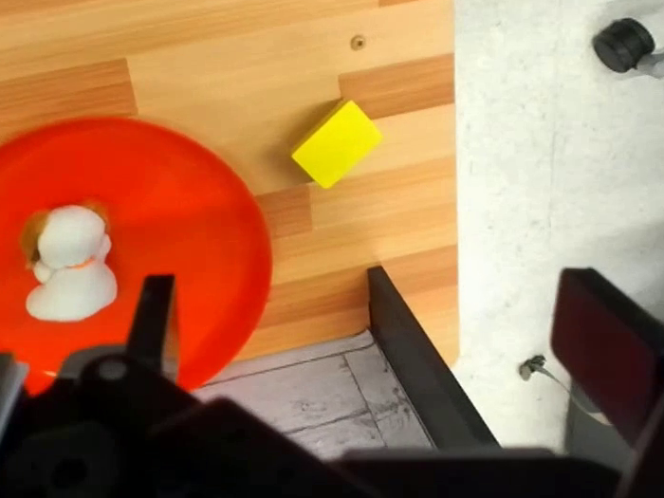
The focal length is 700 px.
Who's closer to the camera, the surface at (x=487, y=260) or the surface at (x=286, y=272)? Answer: The surface at (x=286, y=272)
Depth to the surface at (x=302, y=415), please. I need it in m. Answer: 0.385 m
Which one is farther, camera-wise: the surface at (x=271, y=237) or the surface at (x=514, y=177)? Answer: The surface at (x=514, y=177)
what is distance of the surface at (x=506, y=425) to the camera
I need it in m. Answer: 1.260 m
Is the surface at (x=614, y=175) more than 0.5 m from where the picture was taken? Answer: Yes
